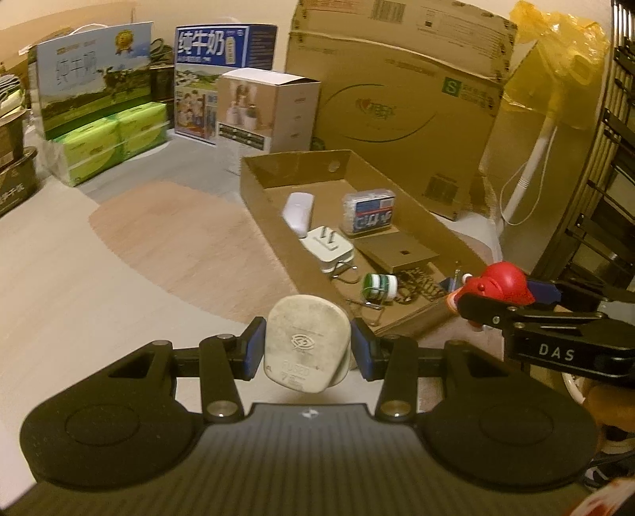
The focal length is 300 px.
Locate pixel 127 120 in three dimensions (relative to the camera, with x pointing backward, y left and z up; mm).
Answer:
(-468, 364, 260)

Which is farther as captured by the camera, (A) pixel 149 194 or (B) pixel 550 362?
(A) pixel 149 194

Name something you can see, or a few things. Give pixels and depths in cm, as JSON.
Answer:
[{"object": "small green-banded jar", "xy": [378, 286], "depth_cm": 32.2}, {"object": "box", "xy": [254, 186], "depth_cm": 38.5}, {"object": "cream fused plug", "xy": [305, 345], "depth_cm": 13.2}]

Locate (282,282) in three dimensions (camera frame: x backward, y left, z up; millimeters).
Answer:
(-341, 32, -36)

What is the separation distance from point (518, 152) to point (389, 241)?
747 millimetres

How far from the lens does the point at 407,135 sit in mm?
464

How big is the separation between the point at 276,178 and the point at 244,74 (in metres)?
0.188

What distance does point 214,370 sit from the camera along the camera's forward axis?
77 mm

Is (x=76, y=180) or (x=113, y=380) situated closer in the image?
(x=113, y=380)

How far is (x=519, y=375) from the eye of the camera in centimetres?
6.2

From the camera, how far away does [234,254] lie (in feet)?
1.191

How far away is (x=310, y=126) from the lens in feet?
1.697

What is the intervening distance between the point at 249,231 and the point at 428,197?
12.97 inches

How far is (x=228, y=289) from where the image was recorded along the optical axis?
1.048 feet

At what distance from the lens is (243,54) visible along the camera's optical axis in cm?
45.2

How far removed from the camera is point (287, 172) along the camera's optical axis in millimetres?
481

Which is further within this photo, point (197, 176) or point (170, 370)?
point (197, 176)
